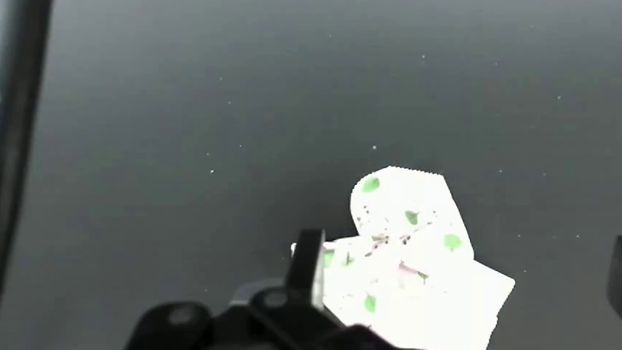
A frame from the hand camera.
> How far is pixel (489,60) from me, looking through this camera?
38.0 centimeters
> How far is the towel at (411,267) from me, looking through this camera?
41.6 centimeters
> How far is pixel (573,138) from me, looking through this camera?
39.2 centimeters
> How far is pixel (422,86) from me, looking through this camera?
38.5 centimeters
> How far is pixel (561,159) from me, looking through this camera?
39.6 centimeters
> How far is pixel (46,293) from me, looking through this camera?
42.6 centimeters
